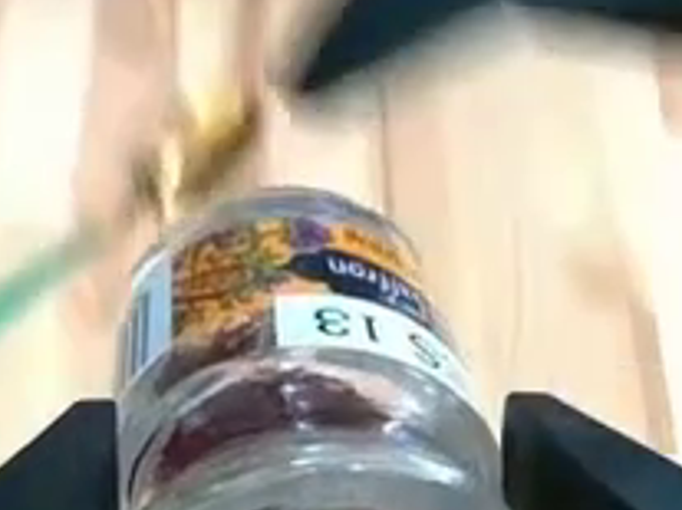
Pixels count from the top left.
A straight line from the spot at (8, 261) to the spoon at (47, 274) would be two centimetres long.
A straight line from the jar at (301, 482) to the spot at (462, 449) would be two centimetres long.
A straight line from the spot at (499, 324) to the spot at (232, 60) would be eighteen centimetres long.
